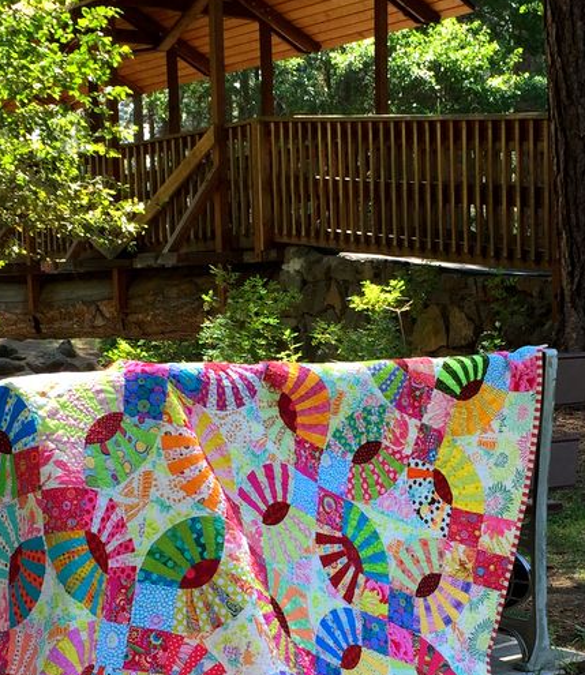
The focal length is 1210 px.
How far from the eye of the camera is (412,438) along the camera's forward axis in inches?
145

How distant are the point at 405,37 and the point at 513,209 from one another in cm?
1514

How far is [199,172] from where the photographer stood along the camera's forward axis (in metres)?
14.1

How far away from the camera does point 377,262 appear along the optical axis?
11.8 metres

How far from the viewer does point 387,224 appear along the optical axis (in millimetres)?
11874

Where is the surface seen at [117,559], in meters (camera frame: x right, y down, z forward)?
(-0.45, 0.57, 3.09)

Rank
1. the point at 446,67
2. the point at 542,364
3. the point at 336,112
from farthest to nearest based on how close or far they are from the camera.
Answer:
the point at 336,112 > the point at 446,67 > the point at 542,364

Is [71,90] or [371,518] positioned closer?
[371,518]

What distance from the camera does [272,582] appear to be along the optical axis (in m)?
3.30

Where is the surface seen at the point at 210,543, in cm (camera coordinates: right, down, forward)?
(-21, 54, 314)

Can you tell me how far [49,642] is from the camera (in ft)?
9.82

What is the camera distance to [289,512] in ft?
11.2

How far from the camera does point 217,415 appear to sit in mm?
3369

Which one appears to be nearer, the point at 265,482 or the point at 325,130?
the point at 265,482

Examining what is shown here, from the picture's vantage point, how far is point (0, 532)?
315 cm

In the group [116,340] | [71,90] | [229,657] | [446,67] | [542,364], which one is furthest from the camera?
[446,67]

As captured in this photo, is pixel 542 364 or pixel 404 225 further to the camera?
pixel 404 225

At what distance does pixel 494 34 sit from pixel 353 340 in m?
18.6

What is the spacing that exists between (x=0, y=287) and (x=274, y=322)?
770 cm

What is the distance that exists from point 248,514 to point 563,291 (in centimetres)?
584

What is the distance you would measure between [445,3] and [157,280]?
194 inches

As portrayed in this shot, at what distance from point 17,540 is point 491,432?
60.2 inches

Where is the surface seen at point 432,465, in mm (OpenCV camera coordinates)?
(427, 391, 3706)
